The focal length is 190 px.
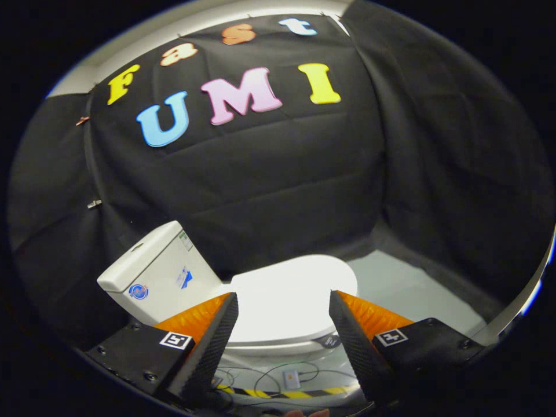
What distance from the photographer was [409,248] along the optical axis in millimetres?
911

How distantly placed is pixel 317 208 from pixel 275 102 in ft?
2.222

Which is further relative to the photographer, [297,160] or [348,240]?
[348,240]

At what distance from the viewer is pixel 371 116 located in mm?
845

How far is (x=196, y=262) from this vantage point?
1.859ft

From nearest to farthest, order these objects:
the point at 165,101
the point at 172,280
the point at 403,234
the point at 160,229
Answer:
the point at 172,280, the point at 160,229, the point at 165,101, the point at 403,234

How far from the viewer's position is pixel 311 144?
0.887 meters

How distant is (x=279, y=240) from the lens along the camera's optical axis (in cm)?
106.7

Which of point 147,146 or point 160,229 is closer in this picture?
point 160,229

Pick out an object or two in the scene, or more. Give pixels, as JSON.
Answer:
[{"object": "toilet lid", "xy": [288, 295]}, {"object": "small box", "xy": [291, 379]}]

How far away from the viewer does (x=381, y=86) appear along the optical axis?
711 mm

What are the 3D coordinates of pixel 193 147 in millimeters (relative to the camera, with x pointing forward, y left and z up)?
(841, 425, 350)

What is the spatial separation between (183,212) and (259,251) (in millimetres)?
510

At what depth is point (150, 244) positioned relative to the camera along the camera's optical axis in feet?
1.330

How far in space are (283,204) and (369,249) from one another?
2.016ft

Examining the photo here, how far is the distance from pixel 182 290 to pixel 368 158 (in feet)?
3.570

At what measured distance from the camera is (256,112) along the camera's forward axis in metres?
0.813

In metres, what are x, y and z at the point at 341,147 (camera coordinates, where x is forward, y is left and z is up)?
(0.904, -0.329, 0.365)
